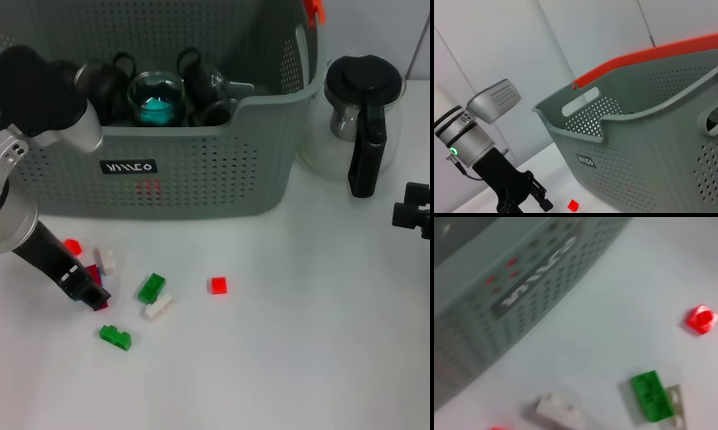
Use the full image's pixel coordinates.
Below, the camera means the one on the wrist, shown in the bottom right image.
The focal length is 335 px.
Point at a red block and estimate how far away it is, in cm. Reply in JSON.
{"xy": [700, 318], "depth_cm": 24.7}
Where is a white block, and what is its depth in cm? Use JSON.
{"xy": [559, 412], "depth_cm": 21.8}
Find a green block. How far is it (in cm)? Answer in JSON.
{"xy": [652, 394], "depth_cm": 22.8}
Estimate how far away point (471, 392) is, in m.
0.232
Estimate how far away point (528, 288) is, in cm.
15.4
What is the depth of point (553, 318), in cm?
25.0
